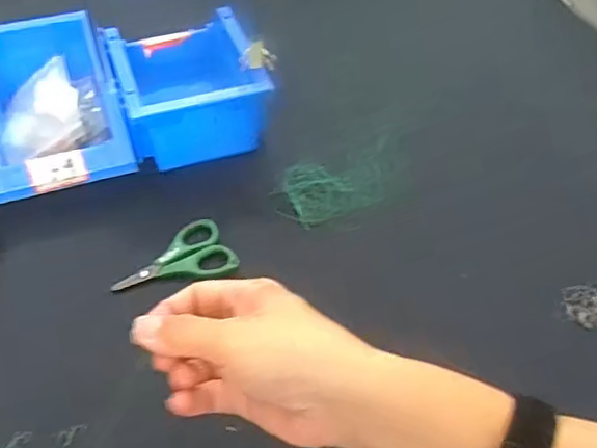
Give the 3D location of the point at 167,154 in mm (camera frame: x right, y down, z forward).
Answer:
(-121, -64, 550)

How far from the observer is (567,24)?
2.622ft

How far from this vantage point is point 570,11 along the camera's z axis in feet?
2.60

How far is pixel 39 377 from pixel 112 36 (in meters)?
0.33

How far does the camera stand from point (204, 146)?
1.850ft

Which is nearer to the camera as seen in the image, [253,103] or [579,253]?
[253,103]

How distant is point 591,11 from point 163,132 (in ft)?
1.84

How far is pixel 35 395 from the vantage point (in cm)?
53.8

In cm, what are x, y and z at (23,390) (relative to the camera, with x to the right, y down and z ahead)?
(-25.1, 15.2, 53.2)

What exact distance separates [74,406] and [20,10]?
55.8 cm

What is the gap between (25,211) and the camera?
551mm

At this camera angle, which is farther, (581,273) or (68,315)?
(581,273)

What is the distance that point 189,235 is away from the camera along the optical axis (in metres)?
0.51

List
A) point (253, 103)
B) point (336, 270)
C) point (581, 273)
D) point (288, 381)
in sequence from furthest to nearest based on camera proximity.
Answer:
point (336, 270) → point (581, 273) → point (253, 103) → point (288, 381)

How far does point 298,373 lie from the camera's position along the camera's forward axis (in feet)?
0.89

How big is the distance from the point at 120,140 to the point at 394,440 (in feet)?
1.20

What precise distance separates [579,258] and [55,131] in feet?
2.22

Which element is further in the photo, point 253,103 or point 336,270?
point 336,270

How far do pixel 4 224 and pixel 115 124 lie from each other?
14.1cm

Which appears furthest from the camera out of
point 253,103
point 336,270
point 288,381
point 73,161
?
point 336,270

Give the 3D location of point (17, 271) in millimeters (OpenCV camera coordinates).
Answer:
(-261, 45, 544)

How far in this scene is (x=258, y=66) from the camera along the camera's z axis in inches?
20.99

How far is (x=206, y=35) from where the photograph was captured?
2.080 ft
